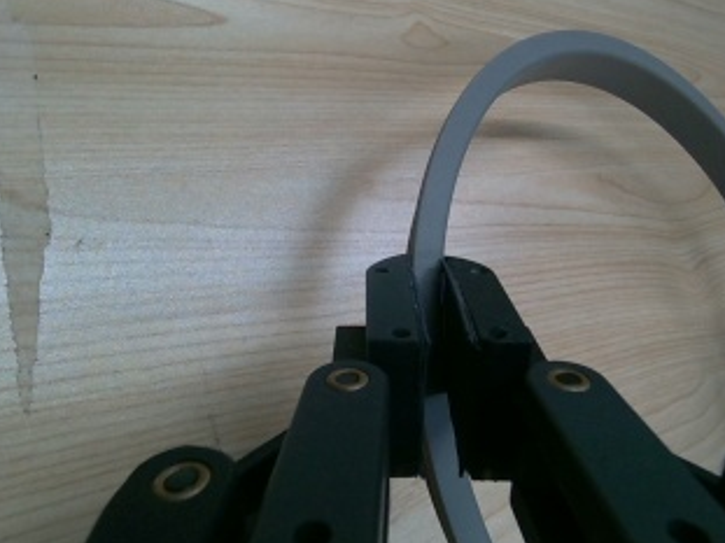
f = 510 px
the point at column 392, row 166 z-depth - 0.16 metres
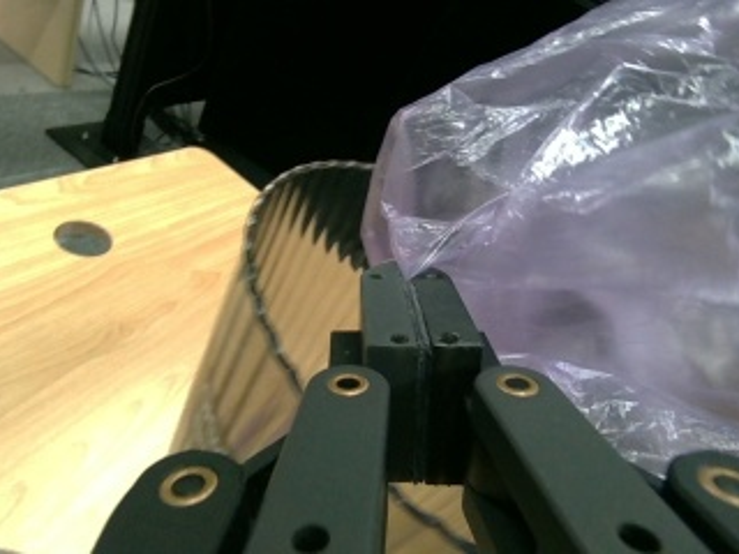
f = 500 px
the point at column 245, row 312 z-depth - 0.15 metres
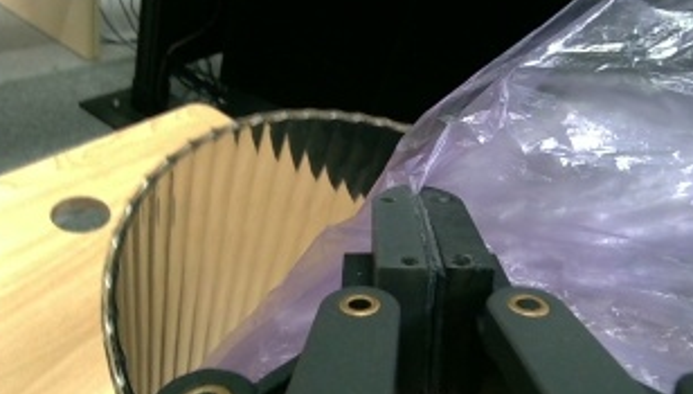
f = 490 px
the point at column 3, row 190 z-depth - 0.46 metres
